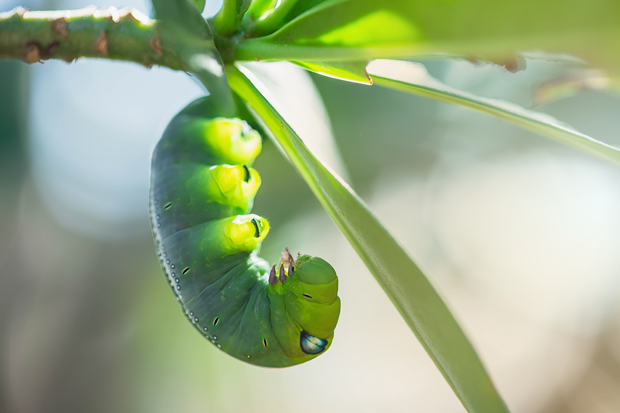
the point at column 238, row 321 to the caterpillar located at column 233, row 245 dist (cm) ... 1.1
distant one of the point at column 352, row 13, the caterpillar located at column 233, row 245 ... caterpillar located at column 233, row 245
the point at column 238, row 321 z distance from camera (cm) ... 7.1
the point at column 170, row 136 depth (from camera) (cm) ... 7.1
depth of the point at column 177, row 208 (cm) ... 6.9
